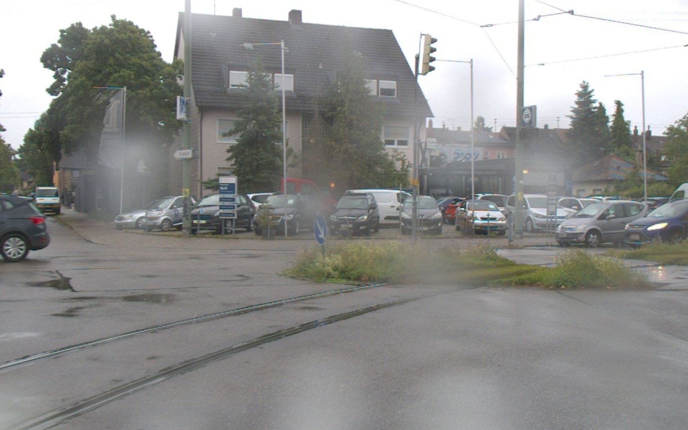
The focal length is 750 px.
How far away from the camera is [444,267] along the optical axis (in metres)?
15.3

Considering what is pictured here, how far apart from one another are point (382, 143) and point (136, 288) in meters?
37.3

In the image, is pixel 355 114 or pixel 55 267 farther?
pixel 355 114

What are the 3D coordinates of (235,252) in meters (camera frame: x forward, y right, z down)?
(20.71, -2.99, 0.98)

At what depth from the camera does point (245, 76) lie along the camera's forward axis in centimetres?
4775

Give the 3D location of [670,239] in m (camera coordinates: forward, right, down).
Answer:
(21.72, 9.26, 0.66)

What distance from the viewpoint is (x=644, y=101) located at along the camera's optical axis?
1337 inches

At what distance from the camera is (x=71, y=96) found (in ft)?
150

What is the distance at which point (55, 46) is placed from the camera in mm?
45377

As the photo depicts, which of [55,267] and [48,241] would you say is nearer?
[55,267]

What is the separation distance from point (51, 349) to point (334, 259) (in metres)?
7.39

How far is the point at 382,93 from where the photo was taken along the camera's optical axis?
182 feet

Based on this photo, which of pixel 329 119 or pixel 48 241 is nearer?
pixel 48 241

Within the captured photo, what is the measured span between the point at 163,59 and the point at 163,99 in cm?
653

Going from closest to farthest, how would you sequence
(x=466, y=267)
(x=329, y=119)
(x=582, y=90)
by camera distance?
(x=466, y=267) < (x=329, y=119) < (x=582, y=90)

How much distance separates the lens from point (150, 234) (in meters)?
29.8

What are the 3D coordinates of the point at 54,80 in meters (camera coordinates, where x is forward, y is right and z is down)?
(47.18, -18.50, -8.22)

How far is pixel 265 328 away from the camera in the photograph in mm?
8550

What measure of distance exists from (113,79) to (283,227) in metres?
16.6

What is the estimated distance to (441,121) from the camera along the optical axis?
25.1 metres

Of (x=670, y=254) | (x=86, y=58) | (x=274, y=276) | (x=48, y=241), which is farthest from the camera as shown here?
(x=86, y=58)

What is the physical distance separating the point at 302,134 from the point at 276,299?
126 ft

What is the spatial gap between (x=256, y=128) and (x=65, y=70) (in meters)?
13.9
